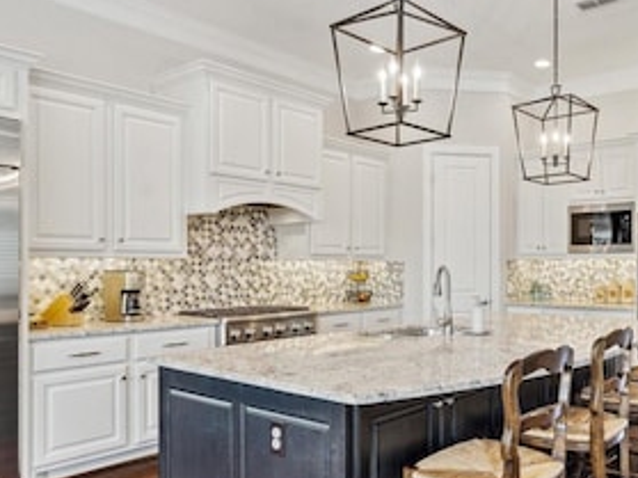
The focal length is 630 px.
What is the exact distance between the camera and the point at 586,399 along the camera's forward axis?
2835mm

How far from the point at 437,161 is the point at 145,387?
3462 mm

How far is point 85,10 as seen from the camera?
4.99 meters

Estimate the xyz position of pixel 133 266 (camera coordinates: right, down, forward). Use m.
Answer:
(-1.32, 0.22, 5.14)

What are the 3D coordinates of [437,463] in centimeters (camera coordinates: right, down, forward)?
(41, 77, 208)

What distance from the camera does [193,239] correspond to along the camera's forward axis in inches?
214

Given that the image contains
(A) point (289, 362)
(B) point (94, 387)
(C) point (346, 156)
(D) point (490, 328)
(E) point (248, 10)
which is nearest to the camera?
(A) point (289, 362)

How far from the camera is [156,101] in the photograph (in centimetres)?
489

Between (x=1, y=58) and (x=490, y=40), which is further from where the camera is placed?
(x=490, y=40)

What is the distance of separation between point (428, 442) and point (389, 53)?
1555mm

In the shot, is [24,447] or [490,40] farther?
[490,40]

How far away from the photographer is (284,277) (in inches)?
240

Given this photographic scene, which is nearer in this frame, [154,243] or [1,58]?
[1,58]

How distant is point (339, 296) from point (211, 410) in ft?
12.9

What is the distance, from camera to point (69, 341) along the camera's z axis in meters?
4.16

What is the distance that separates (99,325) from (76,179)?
959mm

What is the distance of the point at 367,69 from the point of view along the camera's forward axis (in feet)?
21.2

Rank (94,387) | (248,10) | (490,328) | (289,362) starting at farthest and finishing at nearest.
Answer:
(248,10) → (94,387) → (490,328) → (289,362)

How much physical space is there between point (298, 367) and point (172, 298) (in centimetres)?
301

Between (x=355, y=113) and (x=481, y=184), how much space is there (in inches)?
62.6

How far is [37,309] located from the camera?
462 cm

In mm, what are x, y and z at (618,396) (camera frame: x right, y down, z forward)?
(1402, 742, 2685)

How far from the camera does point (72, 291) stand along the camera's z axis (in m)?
4.77
